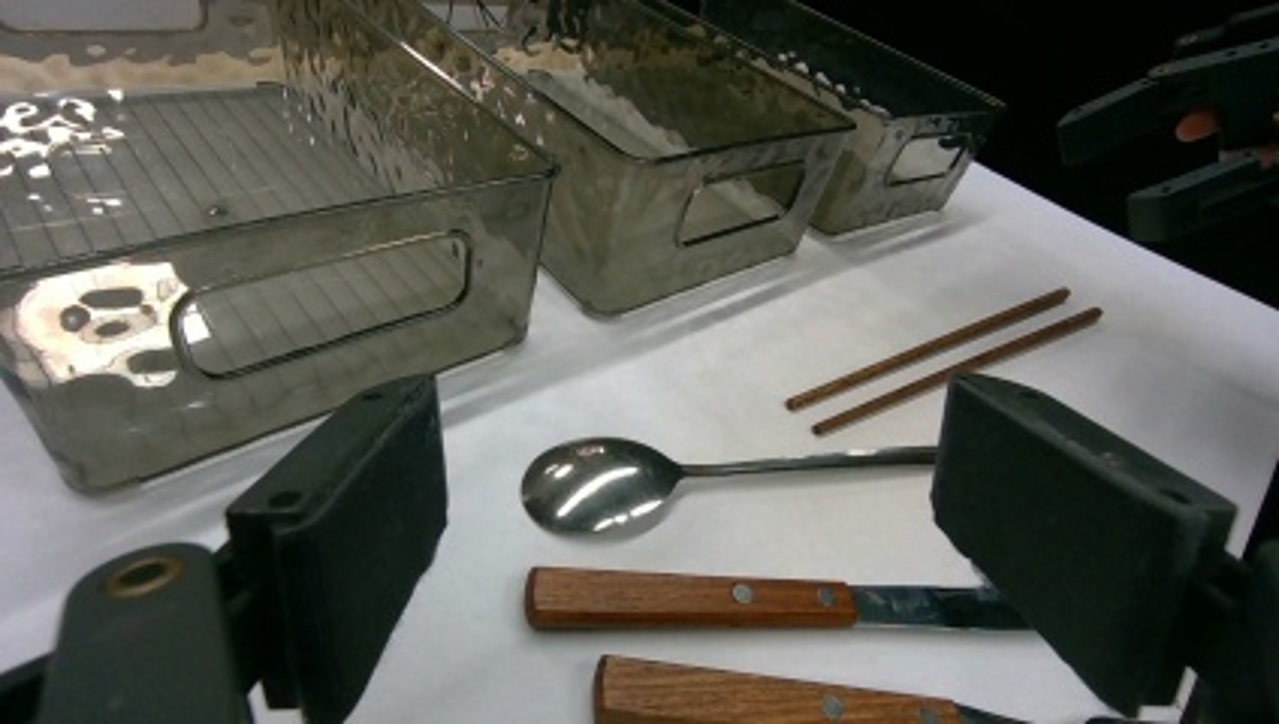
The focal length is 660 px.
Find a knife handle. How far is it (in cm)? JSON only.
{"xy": [574, 595], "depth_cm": 17.8}
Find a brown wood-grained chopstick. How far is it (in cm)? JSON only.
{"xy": [1054, 297], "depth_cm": 40.2}
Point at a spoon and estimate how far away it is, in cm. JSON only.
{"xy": [601, 481], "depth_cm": 22.0}
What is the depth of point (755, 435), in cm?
25.4
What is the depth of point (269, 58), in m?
0.37
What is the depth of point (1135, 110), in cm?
29.7
